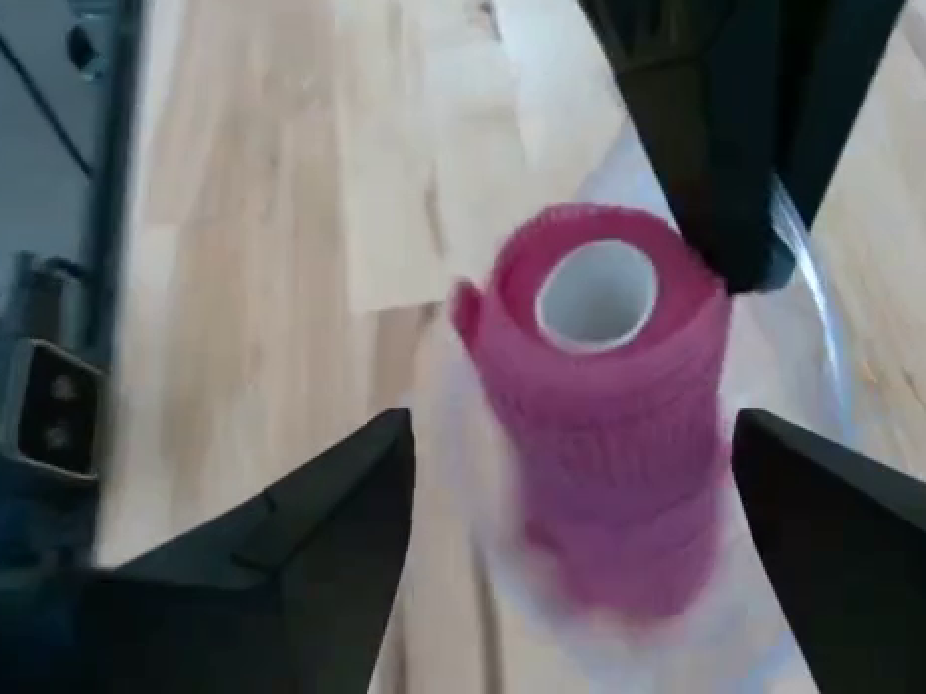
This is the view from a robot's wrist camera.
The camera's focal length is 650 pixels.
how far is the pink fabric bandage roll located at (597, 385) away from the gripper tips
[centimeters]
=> 2.3 cm
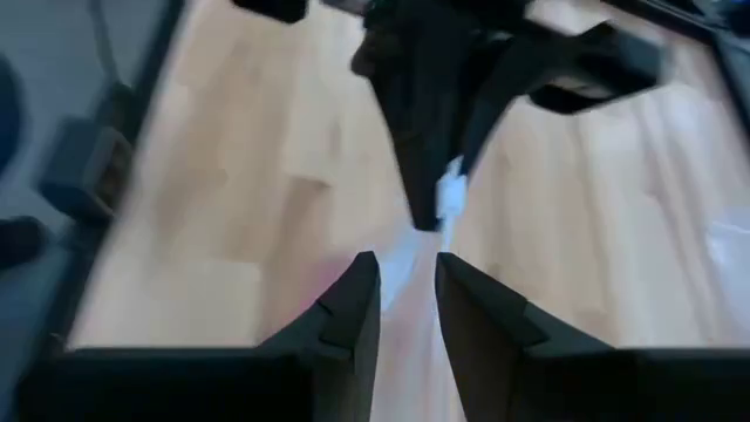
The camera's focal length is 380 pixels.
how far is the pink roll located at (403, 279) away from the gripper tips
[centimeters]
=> 19.1 cm
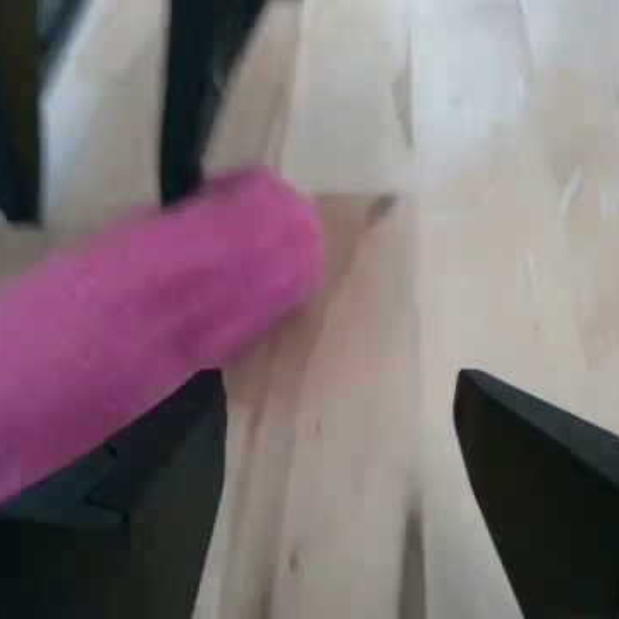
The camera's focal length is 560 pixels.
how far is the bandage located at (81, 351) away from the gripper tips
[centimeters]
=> 5.5 cm
